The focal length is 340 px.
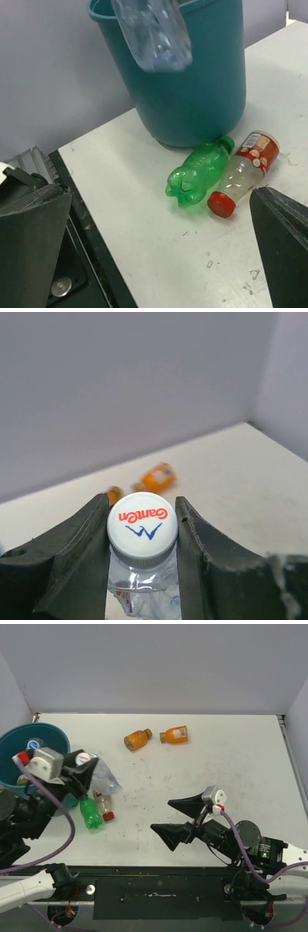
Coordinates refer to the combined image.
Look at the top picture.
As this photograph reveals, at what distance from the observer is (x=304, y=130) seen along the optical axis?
581 mm

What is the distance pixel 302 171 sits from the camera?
517 millimetres

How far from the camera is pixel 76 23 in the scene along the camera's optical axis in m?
0.658

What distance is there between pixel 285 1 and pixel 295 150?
0.534 meters

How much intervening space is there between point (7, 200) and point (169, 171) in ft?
0.892

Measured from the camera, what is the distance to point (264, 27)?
0.896m

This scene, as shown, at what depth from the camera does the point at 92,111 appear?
2.561ft

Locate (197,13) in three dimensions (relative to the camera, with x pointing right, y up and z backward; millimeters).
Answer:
(56, 179, -423)

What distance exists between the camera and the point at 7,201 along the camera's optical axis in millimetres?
434

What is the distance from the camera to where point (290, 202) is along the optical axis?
115mm

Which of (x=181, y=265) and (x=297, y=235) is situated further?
(x=181, y=265)

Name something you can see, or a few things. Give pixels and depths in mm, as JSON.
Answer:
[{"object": "small green plastic bottle", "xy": [196, 173], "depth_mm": 497}, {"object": "round teal-blue plastic bin", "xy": [195, 96], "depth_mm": 513}]

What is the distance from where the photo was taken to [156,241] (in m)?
0.498

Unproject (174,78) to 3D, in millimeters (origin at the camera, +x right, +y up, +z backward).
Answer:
(29, 109, -484)

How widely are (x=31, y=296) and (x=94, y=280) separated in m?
0.393

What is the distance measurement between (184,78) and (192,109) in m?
0.062

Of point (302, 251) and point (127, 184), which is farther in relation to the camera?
point (127, 184)

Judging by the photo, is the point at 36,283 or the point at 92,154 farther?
the point at 92,154
